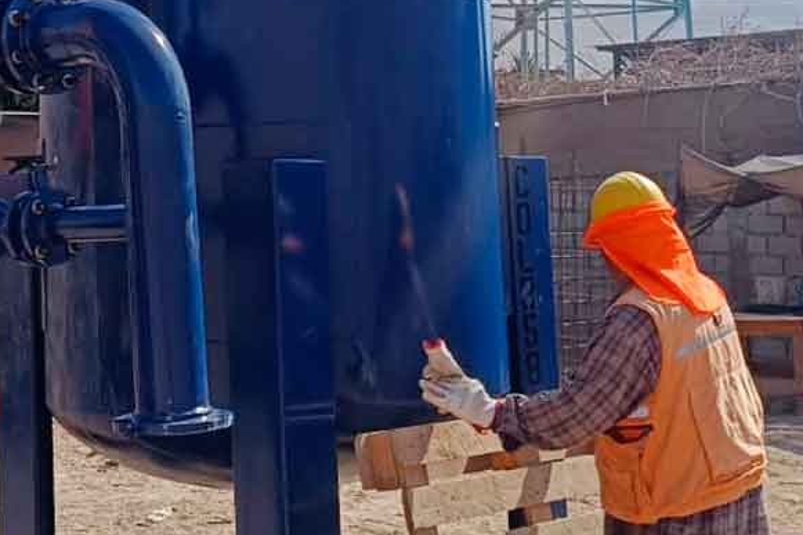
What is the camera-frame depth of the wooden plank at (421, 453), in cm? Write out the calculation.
Edge pixels: (356, 467), (486, 441)
Real size across the line of sight ≈ 35.7 cm
Size in pixels = √((486 - 356)² + (467 - 441)²) = 133 px
Focal length ≈ 1770 px
Distance = focal length × real size / size in pixels = 1770 × 35.7 / 133 = 475.1 cm
